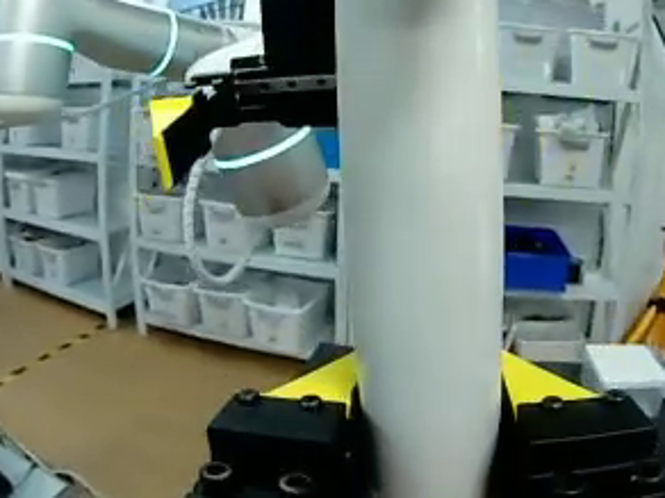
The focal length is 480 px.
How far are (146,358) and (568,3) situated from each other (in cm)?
276.6

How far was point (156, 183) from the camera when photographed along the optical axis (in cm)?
280.8

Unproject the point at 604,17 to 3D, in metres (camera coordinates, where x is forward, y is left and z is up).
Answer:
(1.926, -1.338, 1.160)

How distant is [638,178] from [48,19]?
201.6 centimetres

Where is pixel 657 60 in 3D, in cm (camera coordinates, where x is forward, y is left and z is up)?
(186.4, -159.8, 92.6)

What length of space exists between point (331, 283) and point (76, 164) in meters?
1.93

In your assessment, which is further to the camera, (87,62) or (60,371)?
(87,62)

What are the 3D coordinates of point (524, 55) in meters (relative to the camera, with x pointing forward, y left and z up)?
(1.694, -0.752, 0.770)

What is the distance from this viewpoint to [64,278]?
2692mm

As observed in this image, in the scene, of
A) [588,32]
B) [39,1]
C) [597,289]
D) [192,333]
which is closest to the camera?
[39,1]

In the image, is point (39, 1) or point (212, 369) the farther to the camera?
point (212, 369)

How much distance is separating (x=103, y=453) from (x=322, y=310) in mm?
1245

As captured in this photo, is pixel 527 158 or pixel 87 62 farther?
pixel 87 62

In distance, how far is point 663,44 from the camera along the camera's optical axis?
166.8cm

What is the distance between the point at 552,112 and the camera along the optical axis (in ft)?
6.50

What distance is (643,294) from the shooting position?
7.018 ft

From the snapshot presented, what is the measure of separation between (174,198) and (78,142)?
0.77 meters

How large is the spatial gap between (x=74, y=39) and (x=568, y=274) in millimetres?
1942

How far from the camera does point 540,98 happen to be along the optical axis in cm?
198.4

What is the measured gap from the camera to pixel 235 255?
7.415 feet

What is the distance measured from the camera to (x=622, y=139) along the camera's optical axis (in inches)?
73.45

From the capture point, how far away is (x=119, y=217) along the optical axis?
2.63 metres

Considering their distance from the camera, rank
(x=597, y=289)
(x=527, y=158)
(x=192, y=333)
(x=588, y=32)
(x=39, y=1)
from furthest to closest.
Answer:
(x=192, y=333)
(x=527, y=158)
(x=597, y=289)
(x=588, y=32)
(x=39, y=1)
